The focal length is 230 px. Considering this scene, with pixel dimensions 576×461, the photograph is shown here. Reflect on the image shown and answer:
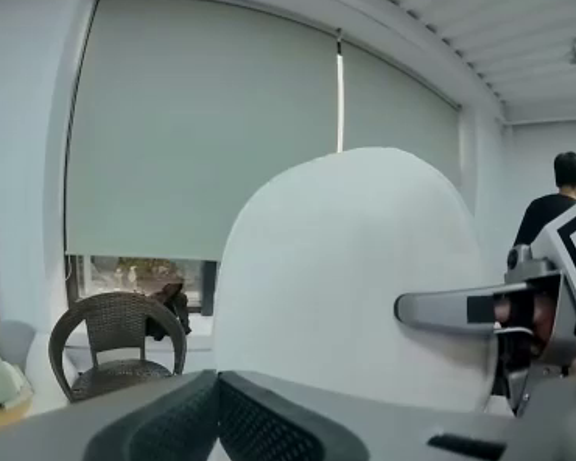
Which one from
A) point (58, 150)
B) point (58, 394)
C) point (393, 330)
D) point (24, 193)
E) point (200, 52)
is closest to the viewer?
point (393, 330)

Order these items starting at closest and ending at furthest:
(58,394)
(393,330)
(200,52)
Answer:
(393,330) → (58,394) → (200,52)

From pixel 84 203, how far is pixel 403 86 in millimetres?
2732

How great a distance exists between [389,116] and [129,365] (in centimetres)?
253.4

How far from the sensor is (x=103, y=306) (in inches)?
30.95

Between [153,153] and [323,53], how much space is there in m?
1.46

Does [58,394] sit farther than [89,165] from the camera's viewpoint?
No

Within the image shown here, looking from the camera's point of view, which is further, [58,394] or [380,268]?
[58,394]

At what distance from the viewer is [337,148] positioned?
172.7 centimetres

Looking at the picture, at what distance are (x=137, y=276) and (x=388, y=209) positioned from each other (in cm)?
179.4

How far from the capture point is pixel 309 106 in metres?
1.61

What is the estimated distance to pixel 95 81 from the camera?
0.97 meters

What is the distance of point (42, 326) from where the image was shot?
0.74 m

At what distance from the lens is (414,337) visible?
17.9 centimetres

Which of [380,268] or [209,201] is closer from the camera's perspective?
[380,268]

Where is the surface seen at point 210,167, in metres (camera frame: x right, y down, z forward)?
(-0.438, -0.383, 1.327)

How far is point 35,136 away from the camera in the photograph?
69.5cm

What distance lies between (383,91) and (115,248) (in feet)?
7.80

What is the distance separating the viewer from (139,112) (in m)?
1.11

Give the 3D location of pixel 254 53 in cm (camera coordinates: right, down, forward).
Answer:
(-15.7, -119.0, 141.4)

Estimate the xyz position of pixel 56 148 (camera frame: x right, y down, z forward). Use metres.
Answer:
(-1.162, -0.489, 0.835)

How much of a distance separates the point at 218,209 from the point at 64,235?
0.94m

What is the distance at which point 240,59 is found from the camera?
1372mm
